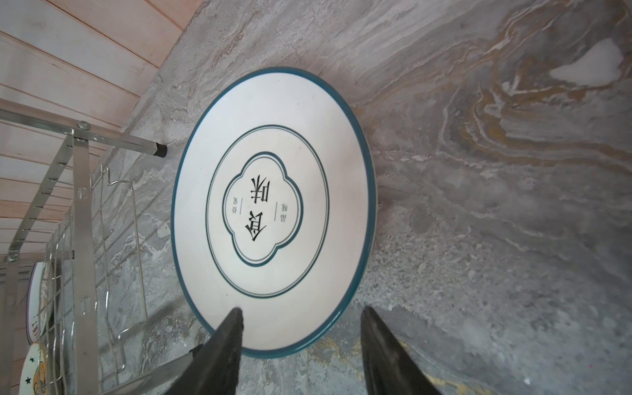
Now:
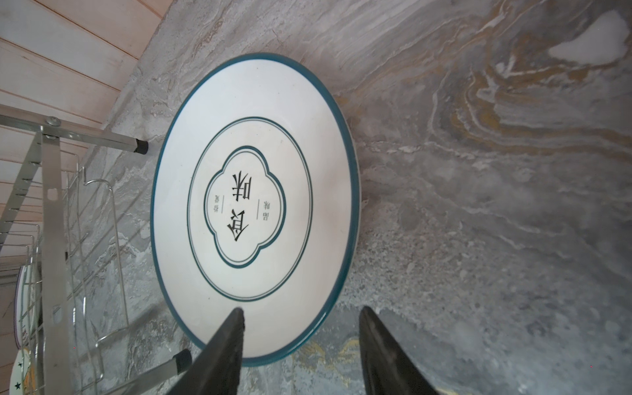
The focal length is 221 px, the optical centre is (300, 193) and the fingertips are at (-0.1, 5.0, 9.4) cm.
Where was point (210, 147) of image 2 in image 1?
[229, 152]
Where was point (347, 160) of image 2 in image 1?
[364, 166]
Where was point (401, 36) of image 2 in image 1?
[414, 54]
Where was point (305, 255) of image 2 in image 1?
[322, 255]
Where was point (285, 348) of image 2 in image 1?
[299, 343]
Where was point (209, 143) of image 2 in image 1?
[228, 148]
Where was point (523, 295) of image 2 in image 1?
[527, 294]
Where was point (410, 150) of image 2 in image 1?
[422, 159]
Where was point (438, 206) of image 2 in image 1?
[448, 211]
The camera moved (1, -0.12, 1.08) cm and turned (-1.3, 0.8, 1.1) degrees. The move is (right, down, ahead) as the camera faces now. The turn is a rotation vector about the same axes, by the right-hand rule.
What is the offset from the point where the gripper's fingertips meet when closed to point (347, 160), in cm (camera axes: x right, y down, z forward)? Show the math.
Same point in image 1: (364, 166)
Lens distortion: small
Without the rotation = (364, 166) rotated by (1.3, -0.8, -1.1) degrees = (360, 160)
Disparity in x = 360 - 347 = 13 px
Pixels from centre = 360 - 300 = 60 px
Depth = (focal length × move right - pixels from centre × move ahead) / disparity = (221 × 1 - 60 × 1.08) / 13 = (221 - 64.8) / 13 = 156.2 / 13 = 12.0 cm
Right of the camera = (x - centre x) × depth / focal length = (347 - 300) × 12.0 / 221 = 2.6 cm
Down from the camera = (y - centre y) × depth / focal length = (160 - 193) × 12.0 / 221 = -1.8 cm
From the fingertips = (right, down, depth) - fingertips = (2.6, -1.8, 12.0) - (-0.1, 5.0, 9.4) = (2.7, -6.8, 2.6) cm
Would closing now pinch that exact spot? no
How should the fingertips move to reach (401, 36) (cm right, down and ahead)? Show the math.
Same point in image 1: (414, 54)
Lens distortion: small
Without the rotation = (414, 54) rotated by (1.3, -0.8, -1.1) degrees = (409, 46)
Disparity in y = 46 - 36 = 10 px
Pixels from centre = 46 - 193 = -147 px
Depth = (focal length × move down - pixels from centre × move ahead) / disparity = (221 × (-0.12) - (-147) × 1.08) / 10 = (-26.52 - (-158.76)) / 10 = 132.24 / 10 = 13.2 cm
Right of the camera ≈ 6.1 cm
Down from the camera ≈ -8.9 cm
From the fingertips = (right, down, depth) - fingertips = (6.1, -8.9, 13.2) - (-0.1, 5.0, 9.4) = (6.2, -13.9, 3.8) cm
Would closing now pinch that exact spot? no
